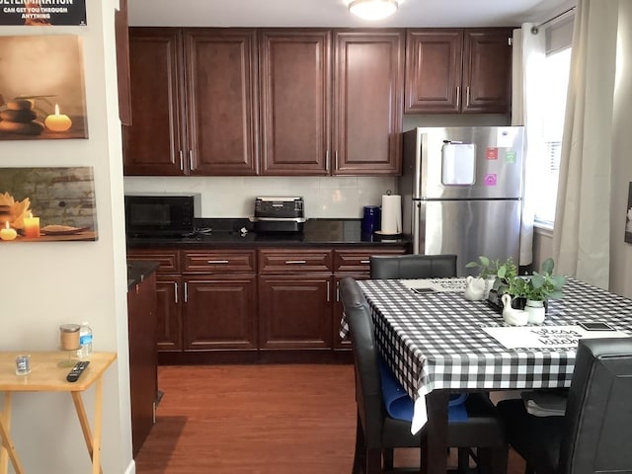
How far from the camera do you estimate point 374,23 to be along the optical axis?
3.93 meters

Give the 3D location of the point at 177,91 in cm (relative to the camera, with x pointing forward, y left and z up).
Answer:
(405, 99, 104)

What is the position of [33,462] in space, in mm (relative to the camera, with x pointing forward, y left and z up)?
(2381, 1183, -944)

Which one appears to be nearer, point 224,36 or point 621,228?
point 621,228

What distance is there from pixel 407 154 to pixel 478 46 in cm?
92

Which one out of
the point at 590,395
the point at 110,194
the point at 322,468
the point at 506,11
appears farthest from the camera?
the point at 506,11

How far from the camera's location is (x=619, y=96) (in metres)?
2.91

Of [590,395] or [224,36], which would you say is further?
[224,36]

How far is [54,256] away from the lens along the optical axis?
2.27m

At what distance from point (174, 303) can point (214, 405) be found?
2.88ft

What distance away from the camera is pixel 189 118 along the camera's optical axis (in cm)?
407

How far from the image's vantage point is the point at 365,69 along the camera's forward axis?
159 inches

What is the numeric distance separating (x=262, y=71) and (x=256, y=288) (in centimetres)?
154

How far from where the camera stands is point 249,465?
106 inches

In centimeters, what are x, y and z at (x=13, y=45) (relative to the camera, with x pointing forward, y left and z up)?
(215, 114, 72)

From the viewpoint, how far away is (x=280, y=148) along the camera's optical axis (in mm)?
4113

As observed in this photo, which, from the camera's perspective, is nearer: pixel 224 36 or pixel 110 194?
pixel 110 194

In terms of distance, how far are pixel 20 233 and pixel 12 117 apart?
17.7 inches

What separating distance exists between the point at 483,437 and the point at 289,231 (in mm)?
2459

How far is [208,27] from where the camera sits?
4.00 m

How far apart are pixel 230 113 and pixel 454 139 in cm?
158

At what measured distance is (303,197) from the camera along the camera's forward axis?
14.7 ft

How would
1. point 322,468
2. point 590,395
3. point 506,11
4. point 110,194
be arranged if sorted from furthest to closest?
point 506,11 → point 322,468 → point 110,194 → point 590,395
